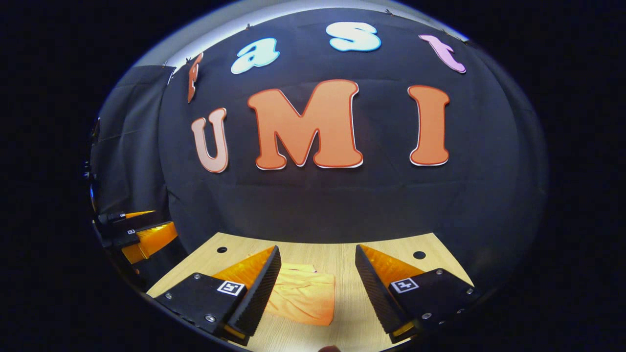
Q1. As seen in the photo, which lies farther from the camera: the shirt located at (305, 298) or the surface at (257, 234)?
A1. the surface at (257, 234)

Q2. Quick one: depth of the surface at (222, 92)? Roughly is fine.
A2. 44 centimeters

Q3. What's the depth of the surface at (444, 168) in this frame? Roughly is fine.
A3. 42 centimeters

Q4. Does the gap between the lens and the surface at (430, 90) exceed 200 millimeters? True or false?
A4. true

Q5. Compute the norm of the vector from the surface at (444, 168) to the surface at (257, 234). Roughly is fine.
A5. 81 centimeters

